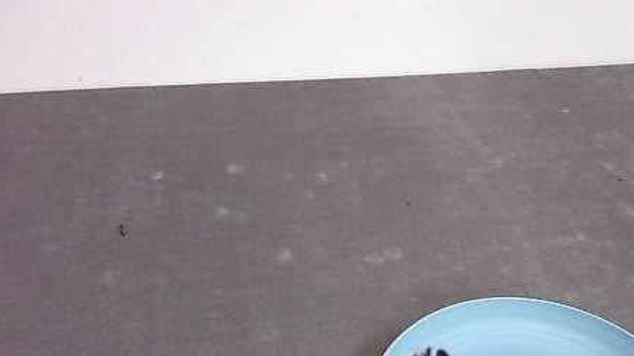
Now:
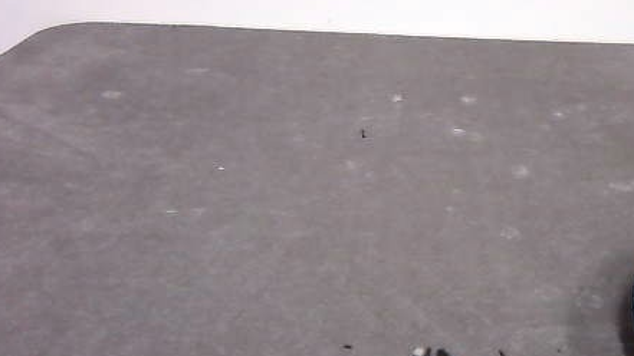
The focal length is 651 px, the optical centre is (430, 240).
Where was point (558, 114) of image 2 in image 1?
[322, 176]
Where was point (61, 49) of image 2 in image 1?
out of view
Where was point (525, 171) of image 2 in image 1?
[287, 254]
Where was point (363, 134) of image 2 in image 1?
[121, 230]
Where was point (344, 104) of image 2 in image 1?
[101, 191]
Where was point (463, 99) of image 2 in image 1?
[229, 169]
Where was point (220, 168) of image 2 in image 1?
out of view
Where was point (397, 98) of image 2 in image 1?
[158, 176]
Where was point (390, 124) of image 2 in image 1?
[151, 212]
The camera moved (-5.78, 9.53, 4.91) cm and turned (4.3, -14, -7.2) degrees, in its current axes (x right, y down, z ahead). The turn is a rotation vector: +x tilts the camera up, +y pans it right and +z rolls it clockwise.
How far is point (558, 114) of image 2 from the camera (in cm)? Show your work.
Same point in image 1: (322, 176)
Lens distortion: small
With the camera's turn undone = (322, 176) rotated by (-4.3, 14, 7.2) degrees = (488, 223)
Disparity in y = 223 - 114 = 109 px
Pixels from centre = 223 - 240 = -17 px
Depth = (focal length * move down - pixels from centre * move ahead) / disparity = (651 * 9.53 - (-17) * 4.91) / 109 = (6204.03 - (-83.47)) / 109 = 6287.5 / 109 = 57.7 cm
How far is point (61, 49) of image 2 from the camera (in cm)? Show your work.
Same point in image 1: out of view, so can't triangulate
Depth ≈ 64.1 cm
